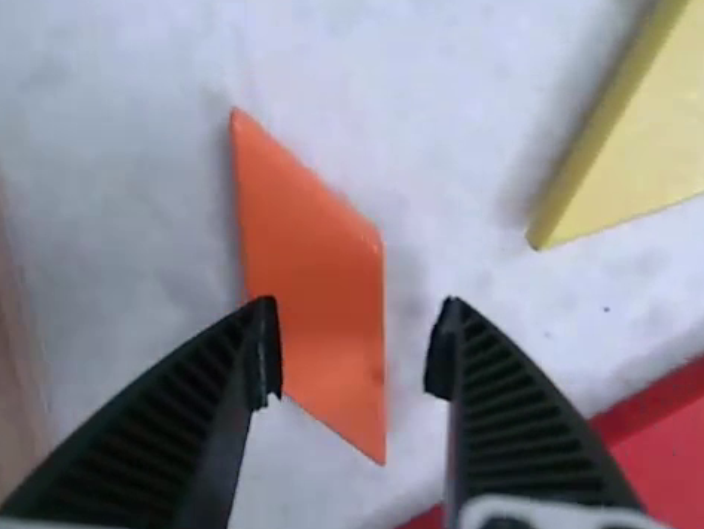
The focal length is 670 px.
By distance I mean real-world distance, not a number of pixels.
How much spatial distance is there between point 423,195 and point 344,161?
0.02 m

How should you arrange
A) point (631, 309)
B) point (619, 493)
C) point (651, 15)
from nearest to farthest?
point (619, 493) < point (651, 15) < point (631, 309)

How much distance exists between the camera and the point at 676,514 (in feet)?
0.47

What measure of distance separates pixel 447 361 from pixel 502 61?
0.05 metres

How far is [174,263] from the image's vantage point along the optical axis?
0.13m

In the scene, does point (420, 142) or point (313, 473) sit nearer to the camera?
point (420, 142)

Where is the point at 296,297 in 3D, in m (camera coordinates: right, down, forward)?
(-0.010, 0.006, 0.126)

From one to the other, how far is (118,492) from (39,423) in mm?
71

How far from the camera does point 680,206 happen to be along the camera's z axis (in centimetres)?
12.3

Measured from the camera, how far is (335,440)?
14.7cm

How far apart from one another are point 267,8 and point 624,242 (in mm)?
77

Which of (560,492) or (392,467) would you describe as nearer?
(560,492)

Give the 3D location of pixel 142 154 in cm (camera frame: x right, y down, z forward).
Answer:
(-3.9, -2.1, 12.4)

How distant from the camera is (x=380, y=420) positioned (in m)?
0.14

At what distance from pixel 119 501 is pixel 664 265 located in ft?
0.33

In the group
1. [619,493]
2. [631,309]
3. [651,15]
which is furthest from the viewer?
[631,309]

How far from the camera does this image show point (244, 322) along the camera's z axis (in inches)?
4.69

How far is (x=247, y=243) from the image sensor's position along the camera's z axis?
12.2cm

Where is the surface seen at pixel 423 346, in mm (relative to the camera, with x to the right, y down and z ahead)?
(14, 17, 137)

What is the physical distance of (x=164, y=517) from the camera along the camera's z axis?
0.275 ft

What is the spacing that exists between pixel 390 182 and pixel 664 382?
0.07m

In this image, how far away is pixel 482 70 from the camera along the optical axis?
115 millimetres
